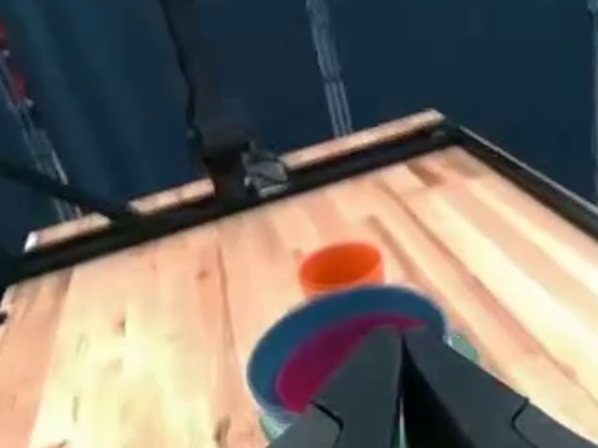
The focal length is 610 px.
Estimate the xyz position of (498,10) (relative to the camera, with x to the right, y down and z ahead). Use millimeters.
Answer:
(552, -590, 1665)

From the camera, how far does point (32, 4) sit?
1434mm

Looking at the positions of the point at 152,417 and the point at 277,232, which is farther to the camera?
the point at 277,232

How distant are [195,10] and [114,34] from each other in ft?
2.343

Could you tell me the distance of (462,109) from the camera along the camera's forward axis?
1.756 meters

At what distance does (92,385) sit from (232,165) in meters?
0.377

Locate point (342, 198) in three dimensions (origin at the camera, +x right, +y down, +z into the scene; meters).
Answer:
(0.075, -0.041, 1.007)

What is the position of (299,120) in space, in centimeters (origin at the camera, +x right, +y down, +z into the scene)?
(0.7, -28.9, 172.7)

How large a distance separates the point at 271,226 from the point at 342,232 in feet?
0.445

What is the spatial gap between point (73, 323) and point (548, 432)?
86.5cm

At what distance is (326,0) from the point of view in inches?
63.70

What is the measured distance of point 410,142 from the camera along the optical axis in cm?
110.3

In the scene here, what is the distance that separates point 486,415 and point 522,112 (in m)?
1.860

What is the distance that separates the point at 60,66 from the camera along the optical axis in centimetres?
148.6

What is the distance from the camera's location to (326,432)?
66 mm

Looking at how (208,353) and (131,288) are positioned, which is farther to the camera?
(131,288)

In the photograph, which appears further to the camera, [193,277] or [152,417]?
[193,277]

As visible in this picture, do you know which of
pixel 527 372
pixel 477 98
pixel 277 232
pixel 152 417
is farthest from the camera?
pixel 477 98

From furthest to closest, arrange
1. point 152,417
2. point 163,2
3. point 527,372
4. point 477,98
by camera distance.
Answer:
point 477,98 → point 163,2 → point 152,417 → point 527,372

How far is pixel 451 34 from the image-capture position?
167.3 centimetres

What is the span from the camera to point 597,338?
55.1 cm

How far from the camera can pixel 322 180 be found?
1.067 meters

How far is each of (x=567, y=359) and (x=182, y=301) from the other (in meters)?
0.502
